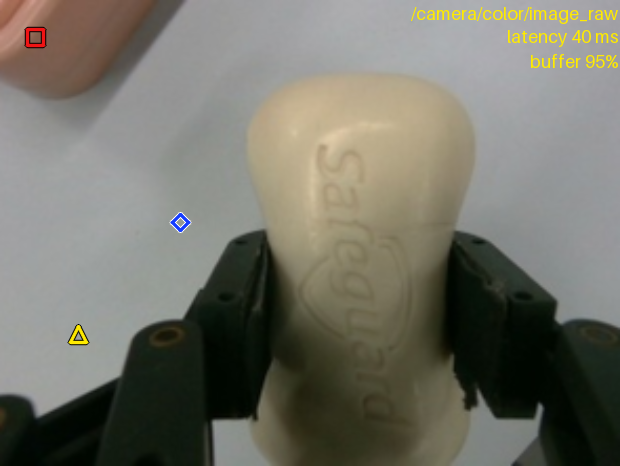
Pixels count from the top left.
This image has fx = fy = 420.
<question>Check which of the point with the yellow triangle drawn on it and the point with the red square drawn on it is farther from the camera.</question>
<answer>point with the yellow triangle drawn on it</answer>
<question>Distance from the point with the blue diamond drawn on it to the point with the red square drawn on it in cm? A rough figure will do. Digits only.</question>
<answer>6</answer>
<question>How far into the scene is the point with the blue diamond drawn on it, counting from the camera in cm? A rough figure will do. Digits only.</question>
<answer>15</answer>
